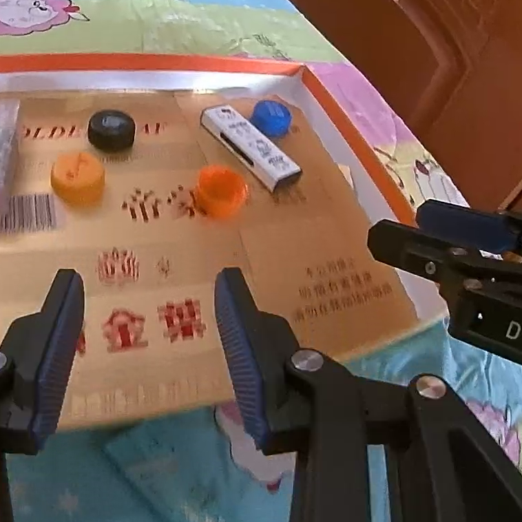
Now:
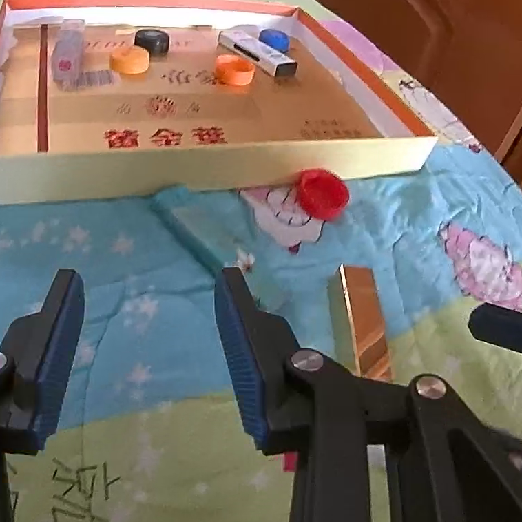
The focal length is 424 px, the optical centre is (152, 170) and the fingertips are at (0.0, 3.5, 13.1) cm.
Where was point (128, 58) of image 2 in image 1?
[75, 182]
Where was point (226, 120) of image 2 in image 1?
[204, 284]
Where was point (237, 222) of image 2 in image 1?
[209, 460]
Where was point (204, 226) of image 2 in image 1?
[167, 487]
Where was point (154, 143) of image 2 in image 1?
[107, 339]
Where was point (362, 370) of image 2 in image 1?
out of view
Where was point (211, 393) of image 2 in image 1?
out of view
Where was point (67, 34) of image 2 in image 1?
out of view
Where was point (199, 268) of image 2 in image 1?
out of view
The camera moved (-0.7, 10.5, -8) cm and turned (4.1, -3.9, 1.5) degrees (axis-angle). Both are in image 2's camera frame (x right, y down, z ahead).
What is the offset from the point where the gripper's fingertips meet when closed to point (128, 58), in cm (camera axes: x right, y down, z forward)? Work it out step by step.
Same point in image 1: (75, 182)
Lens distortion: small
Without the rotation = (75, 182) rotated by (-4.1, 3.9, -1.5) degrees = (105, 214)
Parallax in y = 214 − 58 = 156 px
Pixels from centre = 214 − 170 = 44 px
Depth = (focal length × move down − pixels from centre × move ahead) ÷ parallax = (424 × 10.5 − 44 × (-8)) ÷ 156 = (4452 − (-352)) ÷ 156 = 4804 ÷ 156 = 30.8 cm
Right of the camera ≈ -1.8 cm
Down from the camera ≈ -8.3 cm
Offset = (right, down, depth) − fingertips = (-1.8, -8.3, 30.8) − (0.0, 3.5, 13.1) = (-1.8, -11.8, 17.7) cm
Would the fingertips close on that exact spot? no
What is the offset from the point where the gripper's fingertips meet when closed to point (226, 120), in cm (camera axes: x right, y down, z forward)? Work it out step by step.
Same point in image 1: (204, 284)
Lens distortion: small
Without the rotation = (204, 284) rotated by (-4.1, 3.9, -1.5) degrees = (239, 317)
Parallax in y = 317 − 120 = 197 px
Pixels from centre = 317 − 170 = 147 px
Depth = (focal length × move down − pixels from centre × move ahead) ÷ parallax = (424 × 10.5 − 147 × (-8)) ÷ 197 = (4452 − (-1176)) ÷ 197 = 5628 ÷ 197 = 28.6 cm
Right of the camera = (x − centre x) × depth ÷ focal length = (226 − 152) × 28.6 ÷ 424 = 5.0 cm
Down from the camera = (y − centre y) × depth ÷ focal length = (120 − 170) × 28.6 ÷ 424 = -3.4 cm
Offset = (right, down, depth) − fingertips = (5.0, -3.4, 28.6) − (0.0, 3.5, 13.1) = (5.0, -6.9, 15.5) cm
Would the fingertips close on that exact spot? no
